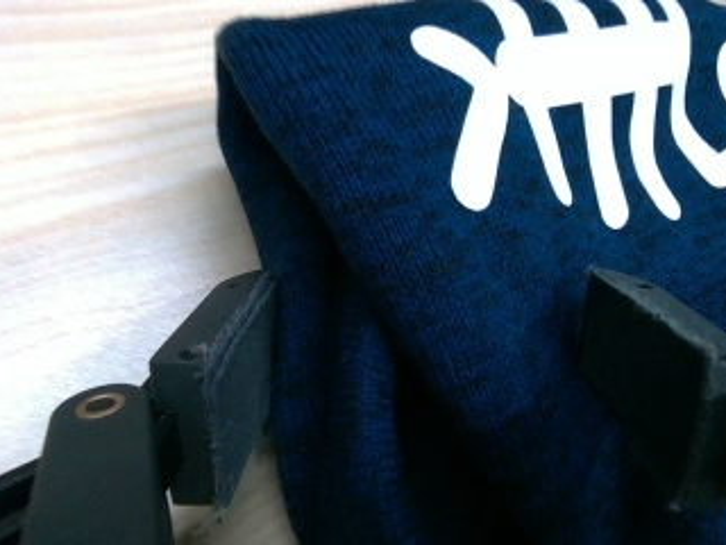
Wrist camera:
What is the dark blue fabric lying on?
The dark blue fabric is lying on a pale surface with a wood grain.
Need to know the nearer one: point (668, 126) or the garment near (452, 282).
the garment near (452, 282)
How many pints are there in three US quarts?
There are six US pints in three US quarts.
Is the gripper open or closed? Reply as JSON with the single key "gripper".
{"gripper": "open"}
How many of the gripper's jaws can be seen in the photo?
Two of the gripper's jaws can be seen.
